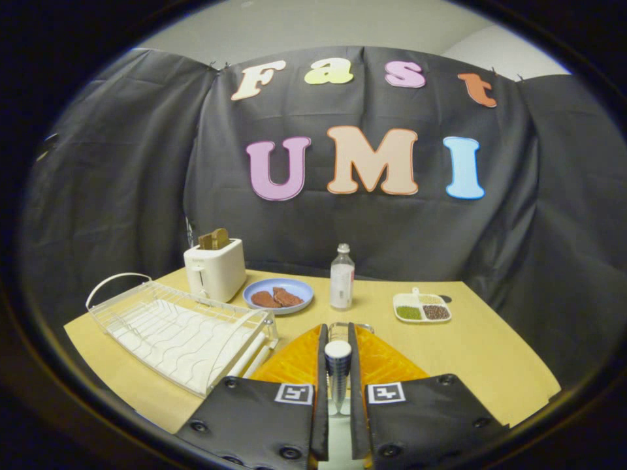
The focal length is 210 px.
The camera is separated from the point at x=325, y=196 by 84.3 centimetres.
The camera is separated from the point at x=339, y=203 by 83.2 centimetres.
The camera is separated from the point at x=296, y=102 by 81.1 centimetres.
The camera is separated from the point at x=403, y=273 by 79.3 centimetres.
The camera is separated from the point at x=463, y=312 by 45.6 centimetres.
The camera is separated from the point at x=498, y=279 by 65.1 centimetres.
